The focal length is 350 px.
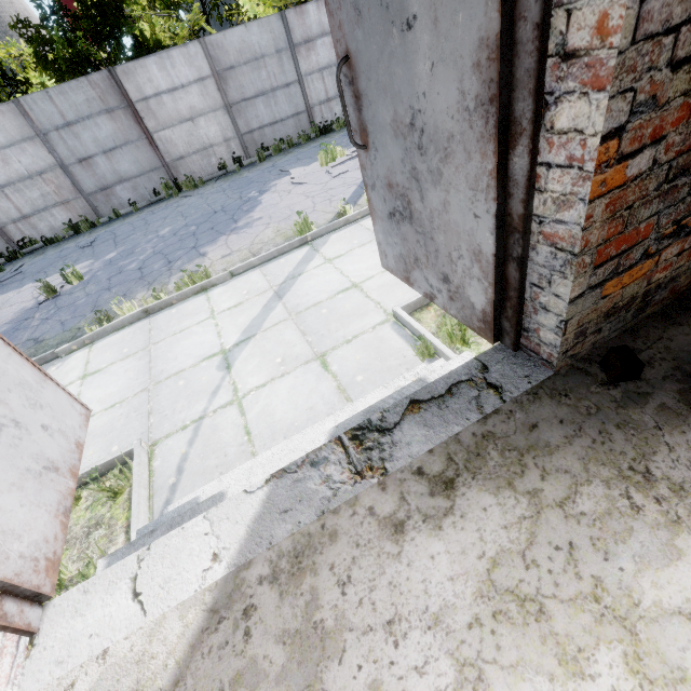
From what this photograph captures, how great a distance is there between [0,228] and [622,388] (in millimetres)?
16726

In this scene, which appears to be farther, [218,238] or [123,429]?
[218,238]

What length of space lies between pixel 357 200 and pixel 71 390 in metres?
6.05

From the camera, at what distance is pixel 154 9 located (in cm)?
1545

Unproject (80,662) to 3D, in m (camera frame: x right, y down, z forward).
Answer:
(-0.94, 1.12, 1.22)

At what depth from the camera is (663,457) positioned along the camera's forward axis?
4.00ft

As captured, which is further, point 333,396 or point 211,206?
point 211,206

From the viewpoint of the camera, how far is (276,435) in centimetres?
328

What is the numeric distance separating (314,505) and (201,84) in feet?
48.2

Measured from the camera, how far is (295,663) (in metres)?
1.07

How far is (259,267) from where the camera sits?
614 cm

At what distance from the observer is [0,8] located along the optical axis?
2009 inches

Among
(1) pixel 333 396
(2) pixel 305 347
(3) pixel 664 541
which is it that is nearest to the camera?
(3) pixel 664 541

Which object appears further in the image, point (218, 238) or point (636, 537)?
point (218, 238)

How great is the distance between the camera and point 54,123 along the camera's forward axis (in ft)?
35.4

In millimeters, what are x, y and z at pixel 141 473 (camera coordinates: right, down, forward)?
(-1898, 1193, 3223)

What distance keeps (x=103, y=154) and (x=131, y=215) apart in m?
2.06

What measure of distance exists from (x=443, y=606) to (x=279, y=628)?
544 millimetres

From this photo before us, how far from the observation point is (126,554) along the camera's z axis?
1.81m

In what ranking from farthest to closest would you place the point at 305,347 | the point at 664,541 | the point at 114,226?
the point at 114,226, the point at 305,347, the point at 664,541

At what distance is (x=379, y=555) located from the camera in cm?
123

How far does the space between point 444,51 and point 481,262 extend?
2.61 feet

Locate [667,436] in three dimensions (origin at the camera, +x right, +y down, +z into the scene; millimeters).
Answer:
(1181, 334, 1266)
